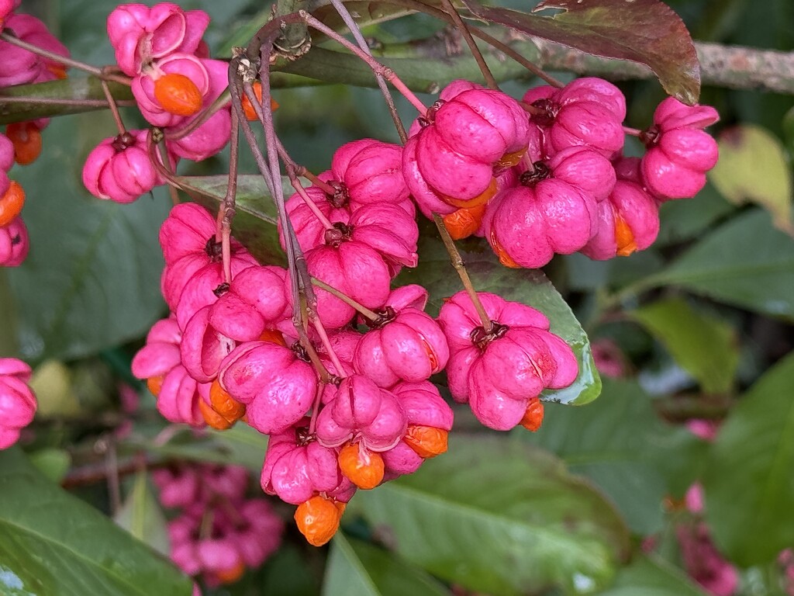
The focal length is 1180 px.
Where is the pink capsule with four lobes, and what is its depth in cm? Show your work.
Position in the image: (502, 358)
Edge pixels: (444, 303), (540, 392)
Apparent size = √((540 - 444)² + (392 - 303)²) = 131 px
True size ≈ 1.4 cm
Depth = focal length × true size / apparent size = 1180 × 1.4 / 131 = 12.6 cm
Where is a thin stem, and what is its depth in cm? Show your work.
Position in the image: (230, 198)
Edge pixels: (224, 278), (235, 110)
Apparent size = √((235 - 224)² + (278 - 110)²) = 168 px
True size ≈ 1.7 cm
Depth = focal length × true size / apparent size = 1180 × 1.7 / 168 = 11.9 cm
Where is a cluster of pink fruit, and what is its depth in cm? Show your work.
Position in the image: (345, 365)
Edge pixels: (161, 321), (571, 382)
Apparent size = √((571 - 161)² + (382 - 321)²) = 415 px
True size ≈ 4.2 cm
Depth = focal length × true size / apparent size = 1180 × 4.2 / 415 = 11.9 cm
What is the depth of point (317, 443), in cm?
11.9
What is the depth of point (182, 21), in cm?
13.3
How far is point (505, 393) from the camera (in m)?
0.121
